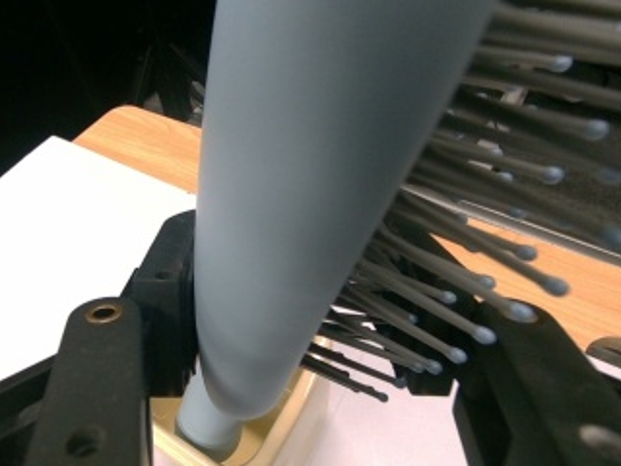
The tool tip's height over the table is 201 millimeters.
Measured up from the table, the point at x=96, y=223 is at 18 millimeters.
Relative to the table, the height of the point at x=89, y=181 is 19 millimeters.
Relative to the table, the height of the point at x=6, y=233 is 18 millimeters.
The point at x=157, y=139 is 0 millimeters above the table.
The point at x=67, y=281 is 17 millimeters above the table.
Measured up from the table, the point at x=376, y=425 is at 18 millimeters.
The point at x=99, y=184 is 19 millimeters above the table.
